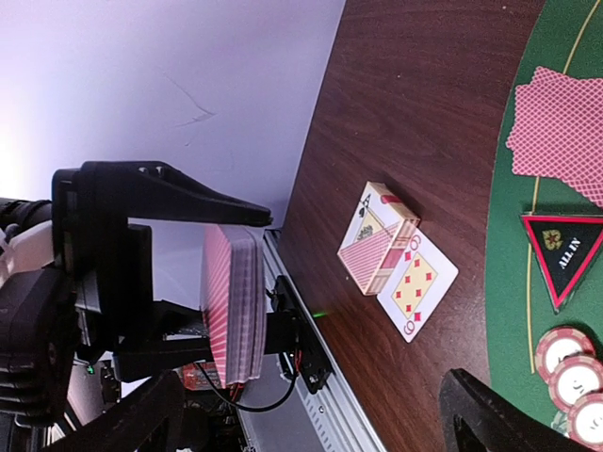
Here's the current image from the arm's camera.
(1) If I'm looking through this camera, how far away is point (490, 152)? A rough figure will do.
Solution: ~0.20 m
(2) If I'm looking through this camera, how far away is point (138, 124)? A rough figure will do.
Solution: ~0.44 m
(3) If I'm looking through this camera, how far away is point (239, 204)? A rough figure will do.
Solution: ~0.14 m
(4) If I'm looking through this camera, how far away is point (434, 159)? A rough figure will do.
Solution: ~0.25 m
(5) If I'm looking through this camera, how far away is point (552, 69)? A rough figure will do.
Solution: ~0.15 m
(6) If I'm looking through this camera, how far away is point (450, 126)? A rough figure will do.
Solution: ~0.24 m
